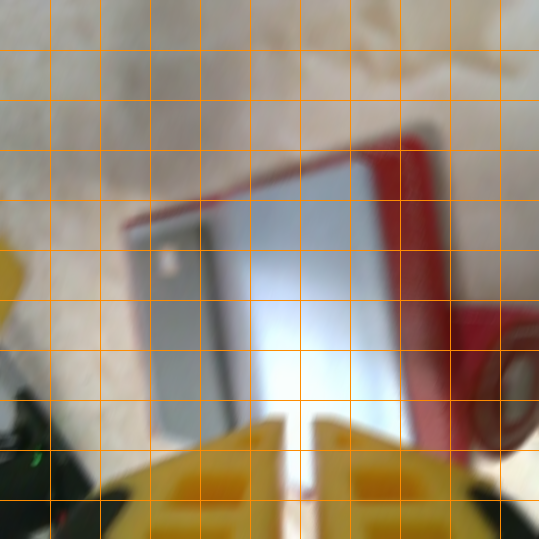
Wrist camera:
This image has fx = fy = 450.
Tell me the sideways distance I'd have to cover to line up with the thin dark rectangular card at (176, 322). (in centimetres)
4.8 centimeters to the left

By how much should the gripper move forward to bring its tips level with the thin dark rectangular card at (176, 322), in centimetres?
Roughly 8.5 centimeters

